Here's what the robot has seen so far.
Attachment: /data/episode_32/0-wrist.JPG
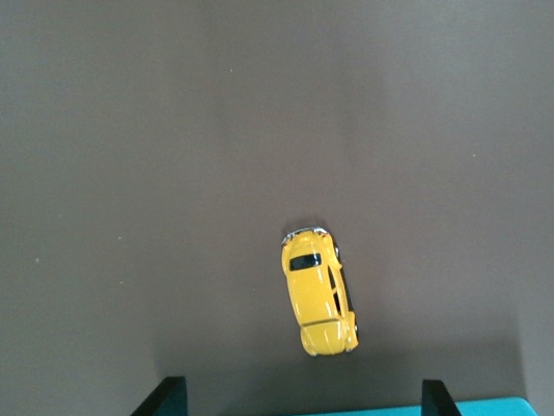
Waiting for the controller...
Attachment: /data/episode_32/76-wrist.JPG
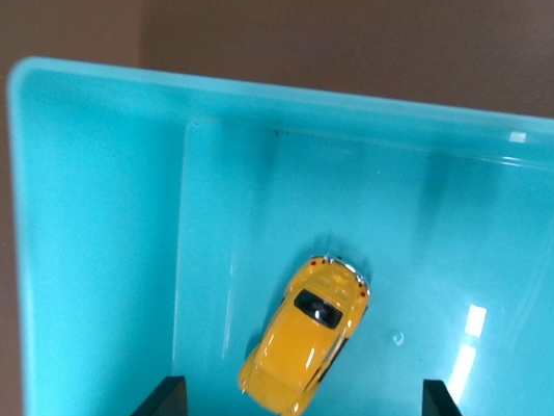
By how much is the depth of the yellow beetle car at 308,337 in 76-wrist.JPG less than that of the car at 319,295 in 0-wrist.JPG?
10 cm
